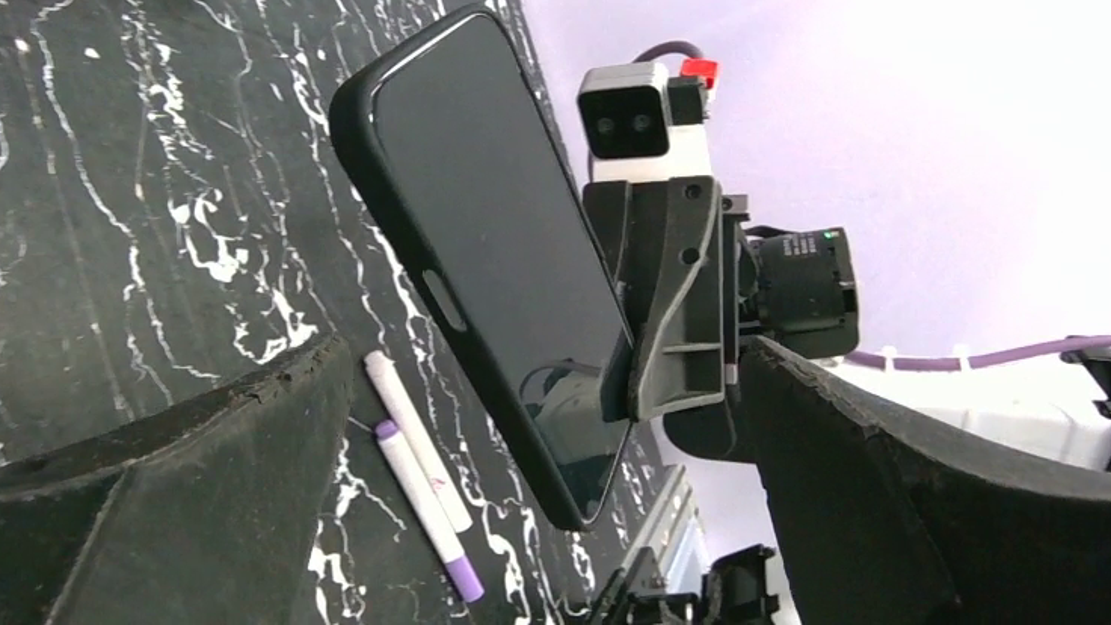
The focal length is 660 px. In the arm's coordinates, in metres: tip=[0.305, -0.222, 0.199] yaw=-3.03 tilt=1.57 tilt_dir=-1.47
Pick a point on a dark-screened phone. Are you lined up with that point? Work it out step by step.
Dark-screened phone: pixel (500, 248)
Spot straight below the gripper: (53, 484)
Error right in the image ≈ -0.003 m
Error up in the image ≈ 0.033 m
Image right, in the arm's axes = (cos(yaw), sin(yaw)) = (cos(-3.03), sin(-3.03)) = (-0.994, -0.111)
Image up, in the arm's axes = (-sin(yaw), cos(yaw)) = (0.111, -0.994)
Move = error right × image right + error up × image up = -0.003 × (-0.994, -0.111) + 0.033 × (0.111, -0.994) = (0.007, -0.032) m
New position = tip + move = (0.305, -0.222) + (0.007, -0.032) = (0.312, -0.254) m
Distance to move = √(0.007² + (-0.032)²) = 0.033 m
Lined up (within 0.02 m)? 0.033 ≥ 0.02, so no
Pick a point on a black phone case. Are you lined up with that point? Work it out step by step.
Black phone case: pixel (353, 112)
Spot straight below the gripper: (53, 484)
Error right in the image ≈ -0.056 m, ignoring height (the point only appears right of the landing spot because of the viewpoint)
Error up in the image ≈ 0.031 m
Image right, in the arm's axes = (cos(yaw), sin(yaw)) = (cos(-3.03), sin(-3.03)) = (-0.994, -0.111)
Image up, in the arm's axes = (-sin(yaw), cos(yaw)) = (0.111, -0.994)
Move = error right × image right + error up × image up = -0.056 × (-0.994, -0.111) + 0.031 × (0.111, -0.994) = (0.059, -0.025) m
New position = tip + move = (0.305, -0.222) + (0.059, -0.025) = (0.364, -0.247) m
Distance to move = √(0.059² + (-0.025)²) = 0.064 m
Lined up (within 0.02 m)? 0.064 ≥ 0.02, so no
